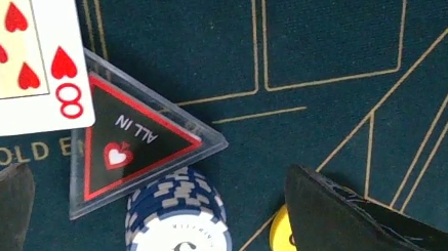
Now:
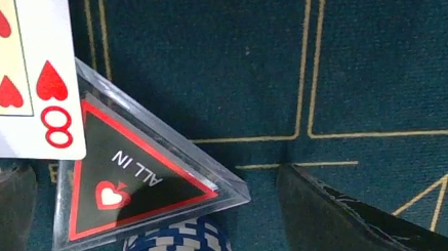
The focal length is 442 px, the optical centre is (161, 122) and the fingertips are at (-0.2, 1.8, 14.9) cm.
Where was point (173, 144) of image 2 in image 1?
[162, 107]
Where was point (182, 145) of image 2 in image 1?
[169, 108]
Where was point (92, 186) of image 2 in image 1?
[101, 150]
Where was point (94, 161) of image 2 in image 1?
[101, 127]
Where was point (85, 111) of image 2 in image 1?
[92, 84]
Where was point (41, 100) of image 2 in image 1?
[55, 79]
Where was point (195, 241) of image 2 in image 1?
[189, 183]
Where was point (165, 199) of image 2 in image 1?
[161, 152]
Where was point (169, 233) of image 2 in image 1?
[167, 180]
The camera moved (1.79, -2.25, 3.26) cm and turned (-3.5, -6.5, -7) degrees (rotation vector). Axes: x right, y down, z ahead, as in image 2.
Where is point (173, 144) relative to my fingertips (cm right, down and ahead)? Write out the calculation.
Match in image 1: (162, 107)
Lens distortion: small
With the camera's turn undone = (162, 107) rotated by (3.5, 6.5, 7) degrees = (216, 83)
Parallax in y = 83 − 144 = -61 px
Pixels from centre = 83 − 122 = -39 px
Depth = (focal length × move down − pixels from centre × move ahead) ÷ parallax = (442 × (-2.25) − (-39) × 3.26) ÷ (-61) = (-994.5 − (-127.14)) ÷ (-61) = -867.36 ÷ (-61) = 14.2 cm
Right of the camera = (x − centre x) × depth ÷ focal length = (173 − 161) × 14.2 ÷ 442 = 0.4 cm
Down from the camera = (y − centre y) × depth ÷ focal length = (144 − 122) × 14.2 ÷ 442 = 0.7 cm
From the fingertips = (right, down, depth) − fingertips = (0.4, 0.7, 14.2) − (-0.2, 1.8, 14.9) = (0.6, -1.1, -0.7) cm
Between the fingers? maybe
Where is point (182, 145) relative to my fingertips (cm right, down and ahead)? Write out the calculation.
Match in image 1: (169, 108)
Lens distortion: small
With the camera's turn undone = (169, 108) rotated by (3.5, 6.5, 7) degrees = (223, 85)
Parallax in y = 85 − 145 = -60 px
Pixels from centre = 85 − 122 = -37 px
Depth = (focal length × move down − pixels from centre × move ahead) ÷ parallax = (442 × (-2.25) − (-37) × 3.26) ÷ (-60) = (-994.5 − (-120.62)) ÷ (-60) = -873.88 ÷ (-60) = 14.6 cm
Right of the camera = (x − centre x) × depth ÷ focal length = (182 − 161) × 14.6 ÷ 442 = 0.7 cm
Down from the camera = (y − centre y) × depth ÷ focal length = (145 − 122) × 14.6 ÷ 442 = 0.8 cm
From the fingertips = (right, down, depth) − fingertips = (0.7, 0.8, 14.6) − (-0.2, 1.8, 14.9) = (0.9, -1.0, -0.3) cm
Between the fingers? maybe
